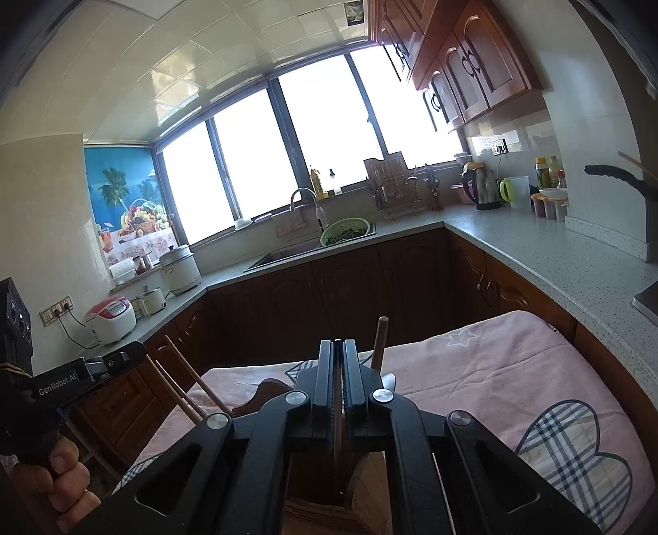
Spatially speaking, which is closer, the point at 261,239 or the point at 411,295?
the point at 411,295

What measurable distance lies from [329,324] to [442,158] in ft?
4.592

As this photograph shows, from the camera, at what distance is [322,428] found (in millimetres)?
68

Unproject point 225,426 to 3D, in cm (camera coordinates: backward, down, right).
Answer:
(-6.1, 4.2, -3.2)

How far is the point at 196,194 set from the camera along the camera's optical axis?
6.258 ft

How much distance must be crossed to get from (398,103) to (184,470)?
6.745 feet

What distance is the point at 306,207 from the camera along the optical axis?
1.666 metres

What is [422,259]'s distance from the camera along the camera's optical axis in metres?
1.139

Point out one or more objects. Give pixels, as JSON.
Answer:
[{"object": "grey counter", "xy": [555, 255]}, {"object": "thin chopstick", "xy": [338, 420]}]

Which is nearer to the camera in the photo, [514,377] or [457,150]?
[514,377]

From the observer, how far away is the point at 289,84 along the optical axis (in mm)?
1519

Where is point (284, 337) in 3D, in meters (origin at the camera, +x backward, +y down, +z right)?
(-1.391, 0.310, -0.279)

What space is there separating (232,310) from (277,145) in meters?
1.261

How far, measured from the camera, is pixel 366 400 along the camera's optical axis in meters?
0.077

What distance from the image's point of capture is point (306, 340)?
1.372 meters

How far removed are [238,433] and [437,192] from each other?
152.5 cm

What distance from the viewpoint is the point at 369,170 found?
1.449m

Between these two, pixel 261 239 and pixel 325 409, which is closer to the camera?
pixel 325 409
